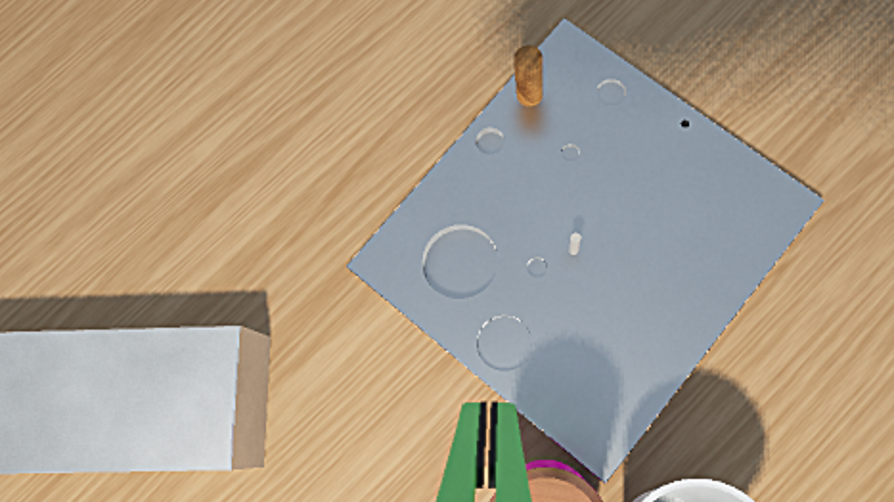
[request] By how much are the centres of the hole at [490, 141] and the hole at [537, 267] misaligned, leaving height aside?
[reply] approximately 87 millimetres
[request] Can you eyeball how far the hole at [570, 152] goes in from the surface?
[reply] approximately 3 millimetres
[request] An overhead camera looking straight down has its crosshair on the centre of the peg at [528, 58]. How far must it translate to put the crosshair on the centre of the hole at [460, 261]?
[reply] approximately 117 millimetres
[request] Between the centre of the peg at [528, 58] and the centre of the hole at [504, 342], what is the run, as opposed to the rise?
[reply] approximately 159 millimetres
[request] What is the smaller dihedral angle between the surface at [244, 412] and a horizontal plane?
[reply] approximately 89 deg
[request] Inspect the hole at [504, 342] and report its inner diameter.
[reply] approximately 33 millimetres
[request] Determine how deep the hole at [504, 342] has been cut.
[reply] approximately 3 millimetres
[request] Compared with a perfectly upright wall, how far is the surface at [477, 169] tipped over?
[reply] approximately 90 deg
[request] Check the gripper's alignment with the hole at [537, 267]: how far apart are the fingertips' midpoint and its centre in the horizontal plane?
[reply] approximately 96 millimetres
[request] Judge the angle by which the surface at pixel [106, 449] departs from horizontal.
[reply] approximately 0 deg
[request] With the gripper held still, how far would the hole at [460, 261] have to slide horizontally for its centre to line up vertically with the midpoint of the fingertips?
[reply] approximately 107 millimetres
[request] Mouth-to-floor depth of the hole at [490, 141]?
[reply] approximately 8 millimetres
